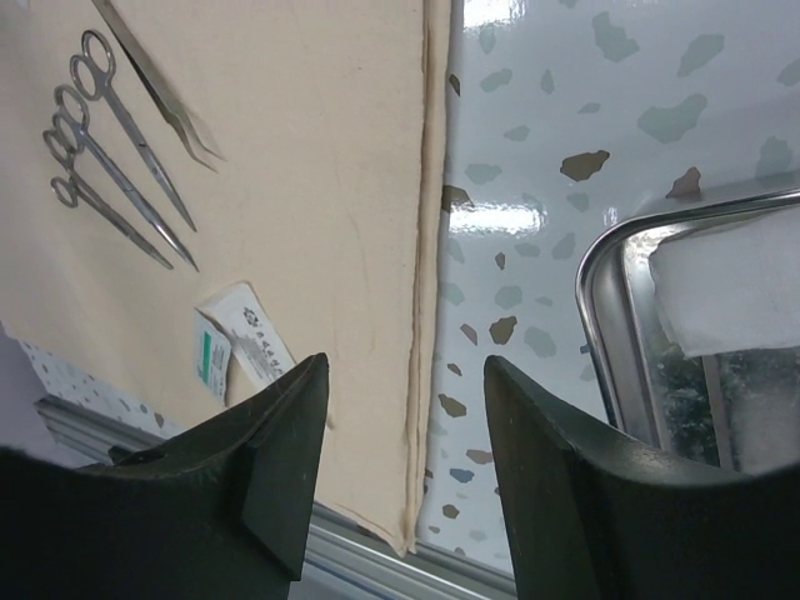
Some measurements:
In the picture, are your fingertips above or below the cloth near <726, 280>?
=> In the picture, the fingertips are below the cloth near <726, 280>.
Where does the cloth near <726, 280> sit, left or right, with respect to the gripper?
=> Confirmed: right.
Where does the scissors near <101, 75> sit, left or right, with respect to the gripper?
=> Confirmed: left.
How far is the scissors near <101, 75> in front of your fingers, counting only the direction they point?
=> 23.5 centimeters.
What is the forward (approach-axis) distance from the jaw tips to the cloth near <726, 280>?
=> Estimated 4.3 centimeters.
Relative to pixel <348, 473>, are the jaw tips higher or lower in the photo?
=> The jaw tips are higher in the photo.
